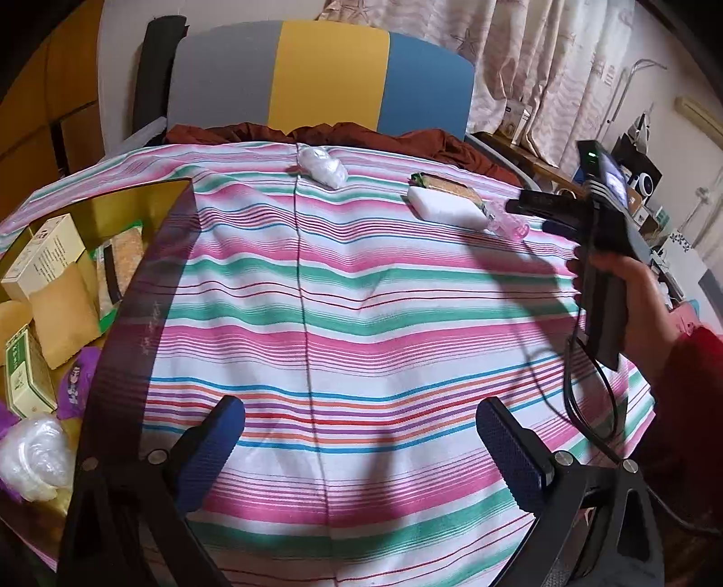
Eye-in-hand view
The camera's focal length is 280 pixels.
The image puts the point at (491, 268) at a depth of 0.26 m.
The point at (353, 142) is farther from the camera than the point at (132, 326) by 0.32 m.
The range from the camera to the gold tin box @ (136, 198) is 0.18 m.
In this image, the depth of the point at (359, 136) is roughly 0.43 m.
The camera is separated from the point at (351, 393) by 0.15 m.
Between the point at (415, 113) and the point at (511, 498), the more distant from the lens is the point at (415, 113).
